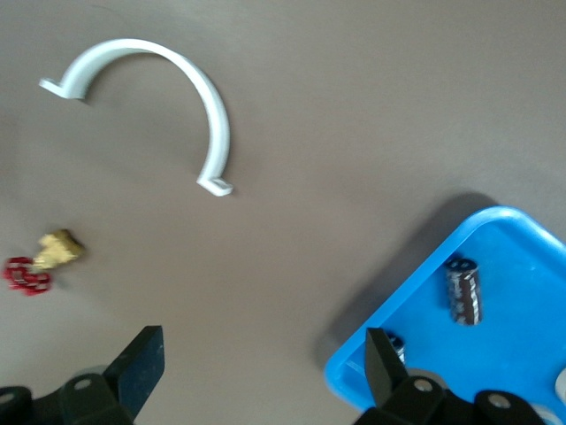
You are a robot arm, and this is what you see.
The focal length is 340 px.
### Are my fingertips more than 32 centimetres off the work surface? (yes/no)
no

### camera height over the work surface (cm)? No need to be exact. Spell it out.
thirty-four centimetres

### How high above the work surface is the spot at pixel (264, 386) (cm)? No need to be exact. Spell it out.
zero centimetres

